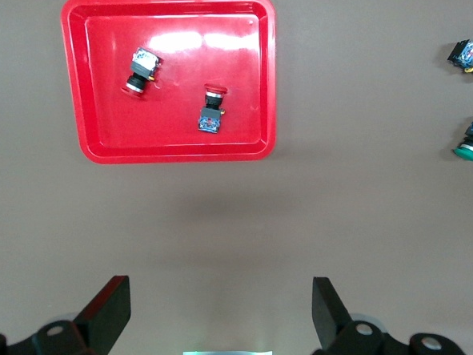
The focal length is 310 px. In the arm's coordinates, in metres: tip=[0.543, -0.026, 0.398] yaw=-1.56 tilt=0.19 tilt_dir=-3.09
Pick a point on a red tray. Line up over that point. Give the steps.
Red tray: at (210, 38)
Going straight down, the gripper lands at: (233, 138)
Error right in the image ≈ -0.034 m
Error up in the image ≈ 0.169 m
Image right, in the arm's axes = (cos(yaw), sin(yaw)) = (cos(-1.56), sin(-1.56)) = (0.011, -1.000)
Image up, in the arm's axes = (-sin(yaw), cos(yaw)) = (1.000, 0.011)
Move = error right * image right + error up * image up = -0.034 * (0.011, -1.000) + 0.169 * (1.000, 0.011) = (0.169, 0.036) m
Target = tip + move = (0.543, -0.026) + (0.169, 0.036) = (0.712, 0.010) m
Distance to move = sqrt(0.169^2 + 0.036^2) = 0.173 m
Lined up to begin with (within 0.02 m)? 0.173 >= 0.02, so no
